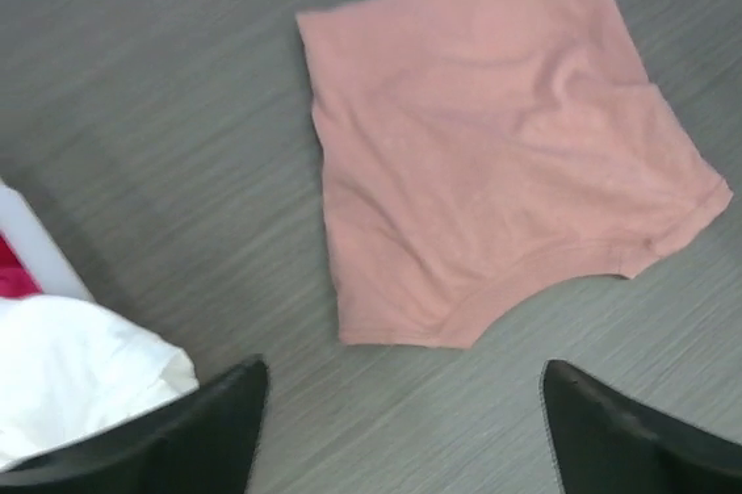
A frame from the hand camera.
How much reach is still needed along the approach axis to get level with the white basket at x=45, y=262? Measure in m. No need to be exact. 0.10 metres
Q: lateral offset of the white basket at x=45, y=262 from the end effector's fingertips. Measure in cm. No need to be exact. 18 centimetres left
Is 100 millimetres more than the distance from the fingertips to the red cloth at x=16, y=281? no
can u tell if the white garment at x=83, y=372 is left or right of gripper left
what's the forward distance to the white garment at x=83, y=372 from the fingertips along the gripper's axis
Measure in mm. 43 millimetres
